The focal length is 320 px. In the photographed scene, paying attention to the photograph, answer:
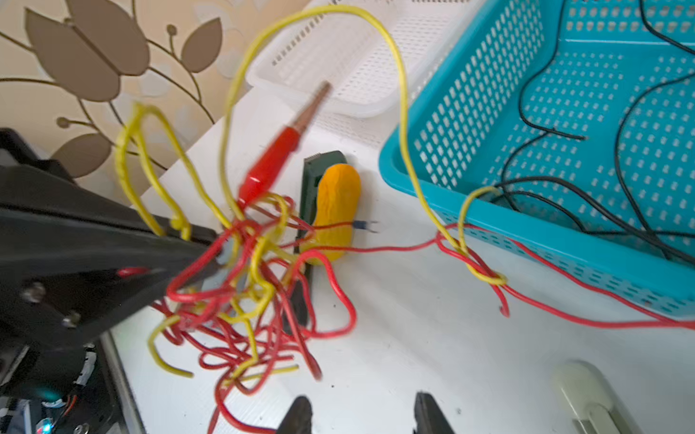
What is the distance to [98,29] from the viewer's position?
1.779 feet

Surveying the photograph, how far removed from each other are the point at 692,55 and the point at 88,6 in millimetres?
789

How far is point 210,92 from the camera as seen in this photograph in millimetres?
686

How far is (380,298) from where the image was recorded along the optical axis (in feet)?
1.02

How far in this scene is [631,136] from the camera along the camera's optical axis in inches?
11.60

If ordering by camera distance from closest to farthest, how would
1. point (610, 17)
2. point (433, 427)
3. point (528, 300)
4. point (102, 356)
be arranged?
point (433, 427), point (528, 300), point (610, 17), point (102, 356)

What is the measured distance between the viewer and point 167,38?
0.61 m

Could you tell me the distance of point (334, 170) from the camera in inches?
14.59

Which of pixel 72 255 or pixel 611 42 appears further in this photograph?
pixel 611 42

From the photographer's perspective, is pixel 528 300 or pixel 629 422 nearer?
pixel 629 422

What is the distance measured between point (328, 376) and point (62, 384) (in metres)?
0.32

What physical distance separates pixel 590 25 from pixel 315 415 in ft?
1.61

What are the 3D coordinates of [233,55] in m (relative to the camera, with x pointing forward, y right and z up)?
(0.690, -0.234, 0.313)

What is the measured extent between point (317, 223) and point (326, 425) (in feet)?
0.57

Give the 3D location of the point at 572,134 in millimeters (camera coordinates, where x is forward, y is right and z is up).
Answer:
(316, 226, 77)

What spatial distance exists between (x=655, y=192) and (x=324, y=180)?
308 millimetres

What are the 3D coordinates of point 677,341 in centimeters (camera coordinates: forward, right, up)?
(20.7, 22.7, -8.1)

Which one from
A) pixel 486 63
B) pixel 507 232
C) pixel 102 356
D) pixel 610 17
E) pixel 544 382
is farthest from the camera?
pixel 102 356

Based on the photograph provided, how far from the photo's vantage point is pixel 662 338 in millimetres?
211

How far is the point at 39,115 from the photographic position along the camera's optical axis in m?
0.54

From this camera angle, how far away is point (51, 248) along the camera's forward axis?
11.7 centimetres

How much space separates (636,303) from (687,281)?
10.2cm

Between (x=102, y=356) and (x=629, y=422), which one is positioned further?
(x=102, y=356)
